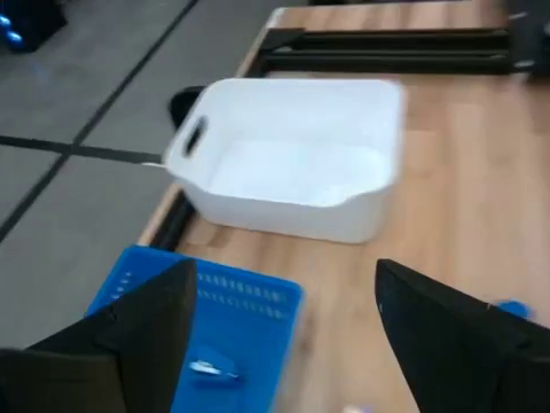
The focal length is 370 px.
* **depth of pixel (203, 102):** 38.0 centimeters
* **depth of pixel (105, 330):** 6.2 centimeters
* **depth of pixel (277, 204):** 30.9 centimeters
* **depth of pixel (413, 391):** 8.9 centimeters
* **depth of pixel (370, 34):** 52.2 centimeters
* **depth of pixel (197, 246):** 36.1 centimeters
